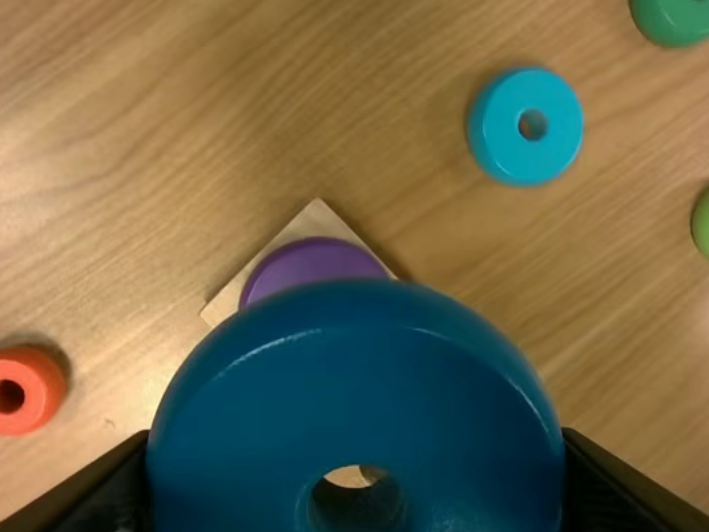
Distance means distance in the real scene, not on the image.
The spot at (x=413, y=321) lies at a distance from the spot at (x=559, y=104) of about 24.6 centimetres.
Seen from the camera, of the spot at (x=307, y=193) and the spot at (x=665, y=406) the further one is the spot at (x=665, y=406).
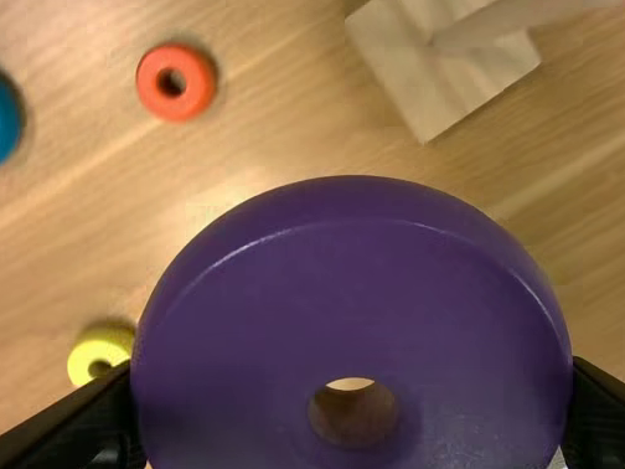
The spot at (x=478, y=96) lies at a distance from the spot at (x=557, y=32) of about 6.7 centimetres.
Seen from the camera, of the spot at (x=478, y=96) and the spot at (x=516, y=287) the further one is the spot at (x=478, y=96).
